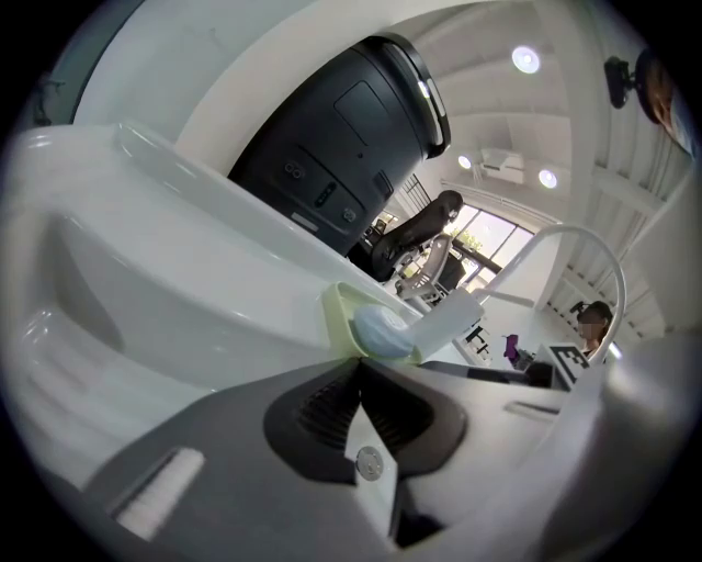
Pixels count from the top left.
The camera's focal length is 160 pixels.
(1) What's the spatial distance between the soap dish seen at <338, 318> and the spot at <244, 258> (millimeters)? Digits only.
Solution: 84
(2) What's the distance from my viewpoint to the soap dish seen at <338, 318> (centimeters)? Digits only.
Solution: 12.7
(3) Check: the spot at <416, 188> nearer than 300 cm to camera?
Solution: nope
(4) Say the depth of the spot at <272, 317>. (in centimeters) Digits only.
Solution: 9.4
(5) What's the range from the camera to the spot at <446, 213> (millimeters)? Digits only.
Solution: 929
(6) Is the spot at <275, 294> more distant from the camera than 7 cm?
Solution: yep
